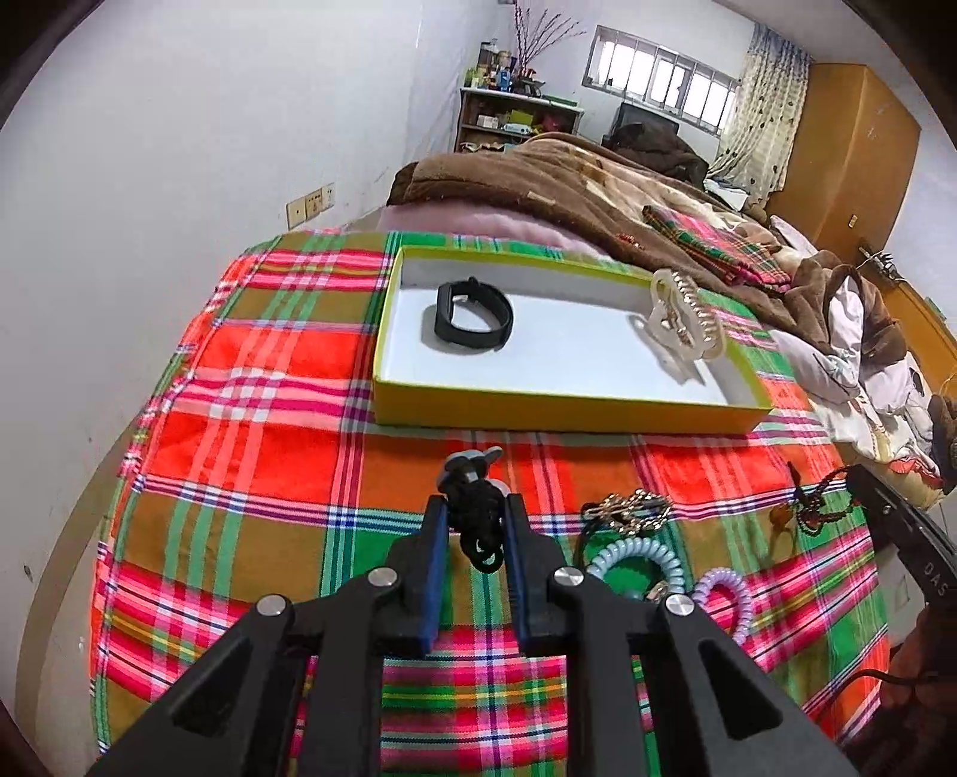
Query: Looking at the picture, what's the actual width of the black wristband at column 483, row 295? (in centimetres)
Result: 5.3 centimetres or so.
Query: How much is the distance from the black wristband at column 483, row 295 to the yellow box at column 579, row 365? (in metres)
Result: Around 0.087 metres, point to point.
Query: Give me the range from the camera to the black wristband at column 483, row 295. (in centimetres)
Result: I'd estimate 26.4 centimetres.
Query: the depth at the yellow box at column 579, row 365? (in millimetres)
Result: Estimated at 246 millimetres.
